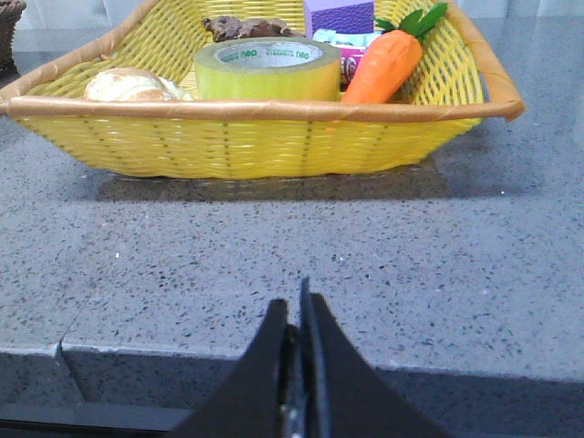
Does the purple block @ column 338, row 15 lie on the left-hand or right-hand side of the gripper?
right
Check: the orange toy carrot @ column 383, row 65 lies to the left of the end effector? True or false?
False.
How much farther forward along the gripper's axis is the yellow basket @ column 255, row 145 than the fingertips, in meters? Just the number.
0.154
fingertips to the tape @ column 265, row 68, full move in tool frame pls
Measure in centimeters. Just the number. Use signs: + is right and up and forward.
(-2.0, 5.3, 21.5)
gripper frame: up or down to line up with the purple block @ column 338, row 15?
up
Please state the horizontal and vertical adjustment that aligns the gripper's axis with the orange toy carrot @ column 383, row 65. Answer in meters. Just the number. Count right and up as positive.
(0.062, 0.054)
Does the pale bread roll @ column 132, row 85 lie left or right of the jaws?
left
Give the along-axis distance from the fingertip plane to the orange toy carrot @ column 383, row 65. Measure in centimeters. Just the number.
23.9
